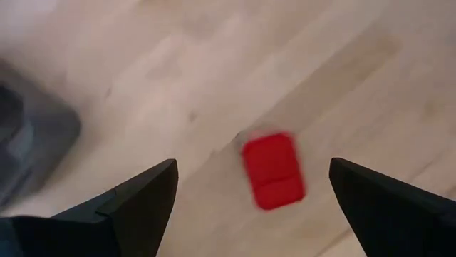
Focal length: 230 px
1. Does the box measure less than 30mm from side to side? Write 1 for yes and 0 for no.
0
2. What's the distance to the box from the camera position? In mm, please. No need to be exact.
The camera depth at the box is 204mm.
